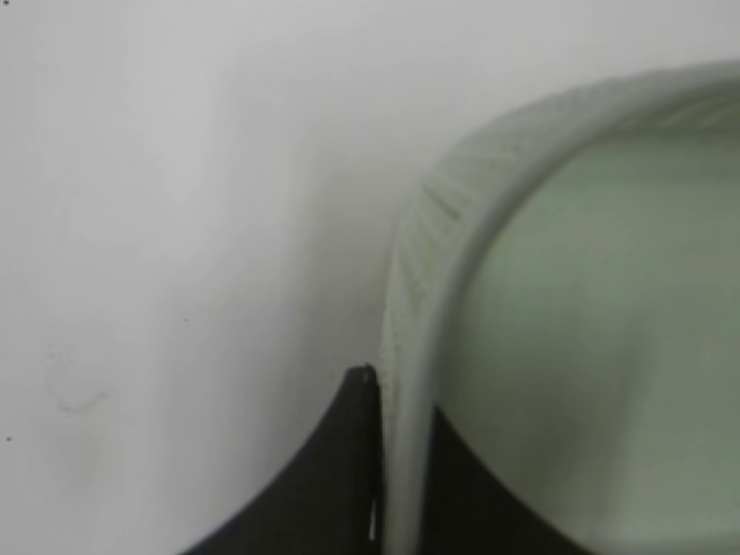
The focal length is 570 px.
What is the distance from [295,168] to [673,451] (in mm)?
152

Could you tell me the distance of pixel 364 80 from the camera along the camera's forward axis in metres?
0.180

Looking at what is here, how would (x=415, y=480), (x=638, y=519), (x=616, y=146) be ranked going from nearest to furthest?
1. (x=415, y=480)
2. (x=616, y=146)
3. (x=638, y=519)

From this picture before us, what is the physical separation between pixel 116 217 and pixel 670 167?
170 millimetres

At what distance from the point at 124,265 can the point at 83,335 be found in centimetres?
2.9

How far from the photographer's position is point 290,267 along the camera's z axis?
19.2 centimetres

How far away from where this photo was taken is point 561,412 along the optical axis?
0.176 meters

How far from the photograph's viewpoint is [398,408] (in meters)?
0.099

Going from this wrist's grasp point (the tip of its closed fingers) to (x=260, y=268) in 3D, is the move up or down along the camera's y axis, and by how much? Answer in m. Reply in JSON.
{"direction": "up", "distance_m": 0.030}

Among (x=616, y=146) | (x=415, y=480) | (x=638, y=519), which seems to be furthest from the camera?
(x=638, y=519)

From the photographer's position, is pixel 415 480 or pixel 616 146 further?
pixel 616 146

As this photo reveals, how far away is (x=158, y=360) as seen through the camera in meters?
0.196

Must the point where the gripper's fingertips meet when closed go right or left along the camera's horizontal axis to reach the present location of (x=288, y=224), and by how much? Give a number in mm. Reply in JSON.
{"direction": "left", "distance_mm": 30}

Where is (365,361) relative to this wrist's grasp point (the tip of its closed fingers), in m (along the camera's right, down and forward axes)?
(-0.005, 0.003, 0.079)

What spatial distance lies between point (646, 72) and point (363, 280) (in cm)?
11.4

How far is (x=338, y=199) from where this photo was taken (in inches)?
7.37

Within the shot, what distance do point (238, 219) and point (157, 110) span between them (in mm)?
41

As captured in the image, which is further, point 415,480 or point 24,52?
point 24,52

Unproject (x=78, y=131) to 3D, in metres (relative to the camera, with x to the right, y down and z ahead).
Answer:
(-0.092, -0.041, 0.178)

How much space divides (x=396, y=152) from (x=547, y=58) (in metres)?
0.056

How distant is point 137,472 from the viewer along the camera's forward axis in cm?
20.5

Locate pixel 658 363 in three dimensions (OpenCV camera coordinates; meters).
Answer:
(0.087, 0.031, 0.175)

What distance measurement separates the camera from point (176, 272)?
0.623 ft

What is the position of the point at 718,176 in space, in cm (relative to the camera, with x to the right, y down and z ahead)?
(10.0, -2.5, 16.6)

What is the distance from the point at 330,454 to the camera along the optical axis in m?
0.084

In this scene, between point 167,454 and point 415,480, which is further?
point 167,454

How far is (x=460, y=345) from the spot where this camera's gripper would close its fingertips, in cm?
5.6
